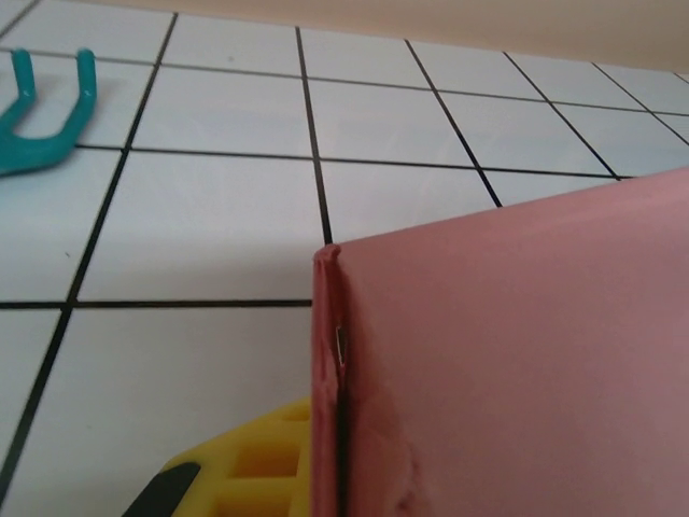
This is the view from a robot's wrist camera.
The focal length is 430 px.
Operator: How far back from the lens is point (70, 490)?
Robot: 5 in.
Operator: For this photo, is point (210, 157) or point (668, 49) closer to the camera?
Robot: Point (210, 157).
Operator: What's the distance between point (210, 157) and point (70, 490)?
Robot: 6 in.
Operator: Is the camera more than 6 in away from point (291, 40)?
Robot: Yes.
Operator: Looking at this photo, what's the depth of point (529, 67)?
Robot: 15 in.
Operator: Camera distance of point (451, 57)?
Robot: 15 in.
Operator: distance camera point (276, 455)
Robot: 3 in.
